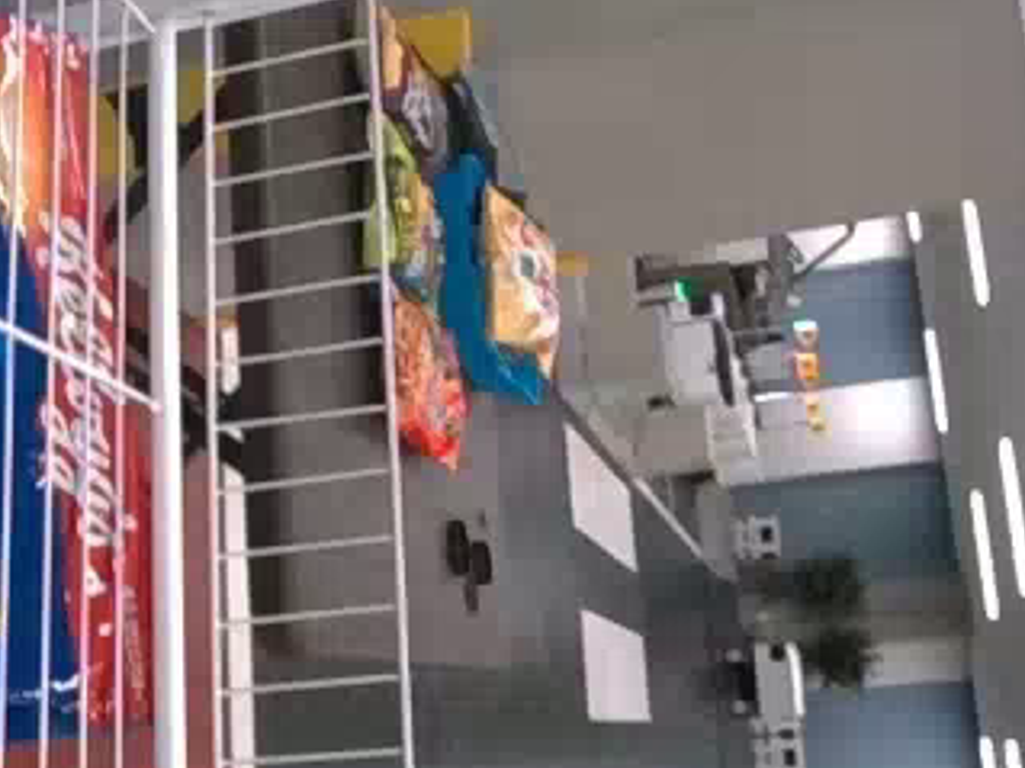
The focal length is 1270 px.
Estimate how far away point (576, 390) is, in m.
6.191
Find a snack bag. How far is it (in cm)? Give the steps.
Position in the image: (428, 371)
Edges: (426, 311), (436, 459)
Size in the image = sqrt((436 - 426)**2 + (459 - 311)**2) = 148 px
Actual size ~ 16.1 cm
Depth = focal length * actual size / size in the image = 1270 * 16.1 / 148 = 138.2 cm
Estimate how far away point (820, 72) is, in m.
1.761
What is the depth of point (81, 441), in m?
0.479
